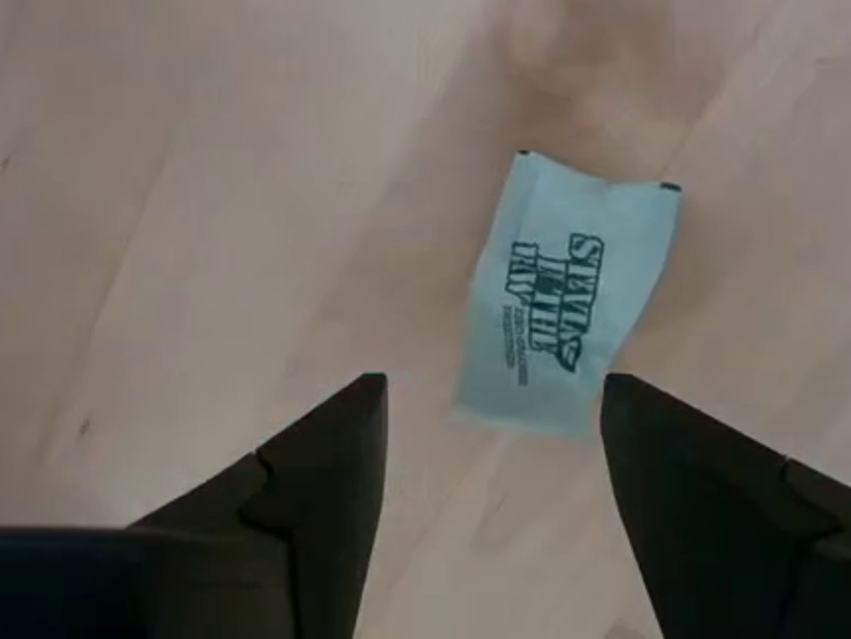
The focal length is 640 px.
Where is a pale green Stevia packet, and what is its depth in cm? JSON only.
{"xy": [555, 299], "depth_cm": 13.3}
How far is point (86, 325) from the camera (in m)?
0.159
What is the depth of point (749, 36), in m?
0.126
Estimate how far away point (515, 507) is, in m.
0.151
